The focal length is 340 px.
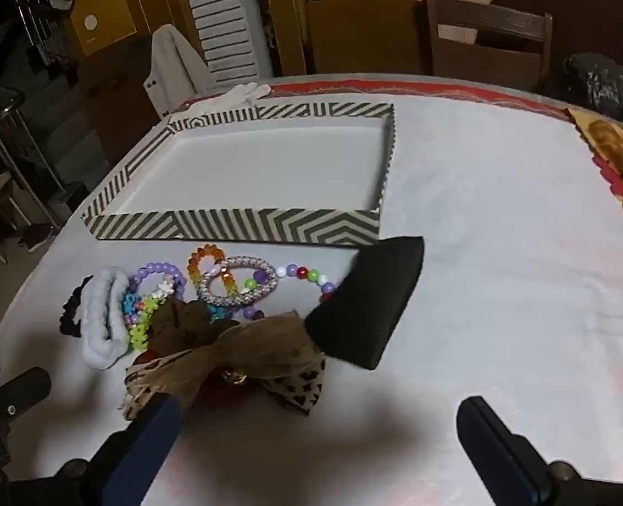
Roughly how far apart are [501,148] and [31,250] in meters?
2.64

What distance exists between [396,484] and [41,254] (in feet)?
8.05

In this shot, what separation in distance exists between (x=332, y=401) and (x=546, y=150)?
1.409 feet

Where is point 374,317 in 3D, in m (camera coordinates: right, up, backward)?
(0.039, -0.040, -0.205)

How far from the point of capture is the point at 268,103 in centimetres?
53.5

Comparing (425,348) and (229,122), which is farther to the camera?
(229,122)

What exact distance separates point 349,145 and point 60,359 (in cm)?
39.1

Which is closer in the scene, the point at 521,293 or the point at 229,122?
the point at 521,293

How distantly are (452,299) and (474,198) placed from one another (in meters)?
0.13

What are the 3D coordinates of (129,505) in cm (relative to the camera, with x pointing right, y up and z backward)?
(-4.8, -6.2, -5.8)

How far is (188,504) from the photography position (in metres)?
0.16

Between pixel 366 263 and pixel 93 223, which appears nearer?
pixel 366 263

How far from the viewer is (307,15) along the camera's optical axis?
86.1cm

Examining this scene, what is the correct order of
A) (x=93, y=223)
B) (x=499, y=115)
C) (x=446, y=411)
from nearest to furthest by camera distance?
(x=446, y=411) < (x=93, y=223) < (x=499, y=115)

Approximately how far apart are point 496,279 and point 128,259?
0.35 metres

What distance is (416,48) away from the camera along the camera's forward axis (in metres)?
0.84

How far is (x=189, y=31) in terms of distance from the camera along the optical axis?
950 mm

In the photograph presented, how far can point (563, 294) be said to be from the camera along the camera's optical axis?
0.22 metres

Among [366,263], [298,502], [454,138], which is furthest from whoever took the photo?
[454,138]

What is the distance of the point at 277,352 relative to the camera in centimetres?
19.2

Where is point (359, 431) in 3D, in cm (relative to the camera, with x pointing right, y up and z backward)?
(2.9, -10.6, -18.1)

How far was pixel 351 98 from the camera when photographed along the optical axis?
50.3 centimetres

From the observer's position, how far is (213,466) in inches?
6.85
